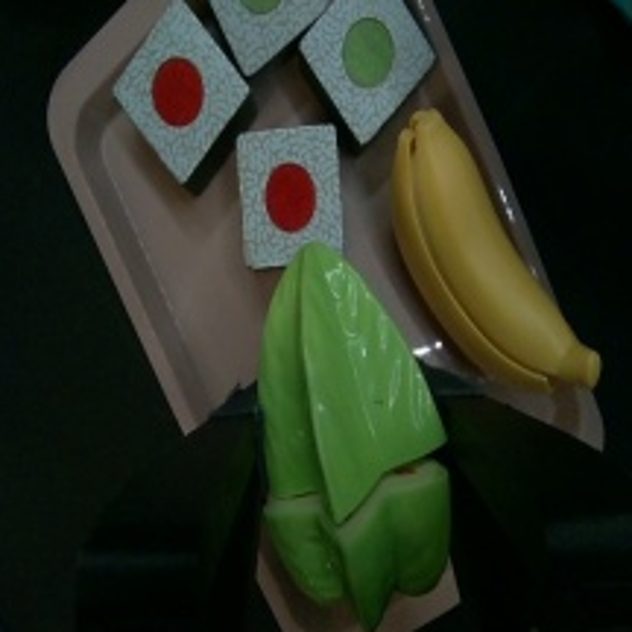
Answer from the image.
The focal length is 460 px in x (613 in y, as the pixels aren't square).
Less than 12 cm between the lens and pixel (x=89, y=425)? No
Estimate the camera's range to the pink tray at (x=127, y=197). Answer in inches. Estimated at 8.1 in.
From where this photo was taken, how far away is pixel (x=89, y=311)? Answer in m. Roughly 0.214 m from the viewpoint.
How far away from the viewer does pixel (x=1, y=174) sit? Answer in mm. I'd say 212 mm.
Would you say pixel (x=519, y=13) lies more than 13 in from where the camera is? No
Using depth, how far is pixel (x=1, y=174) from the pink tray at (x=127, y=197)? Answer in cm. The distance is about 6.1 cm.
